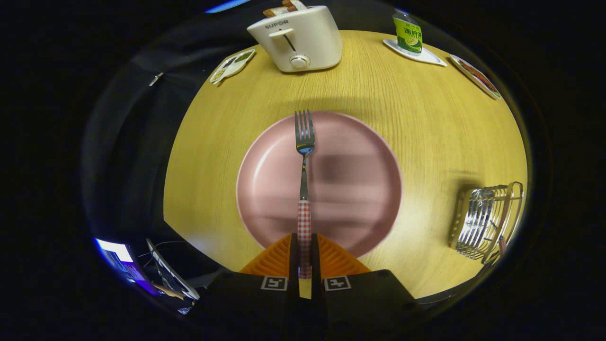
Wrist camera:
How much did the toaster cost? I can't tell the toaster's price from a photo.
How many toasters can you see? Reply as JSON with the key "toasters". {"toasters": 1}
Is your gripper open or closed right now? Closed, on the fork's handle
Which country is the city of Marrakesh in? Marrakesh is in Morocco.
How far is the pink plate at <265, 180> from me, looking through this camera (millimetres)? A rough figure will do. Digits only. 211
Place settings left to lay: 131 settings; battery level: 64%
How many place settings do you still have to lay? 131 settings
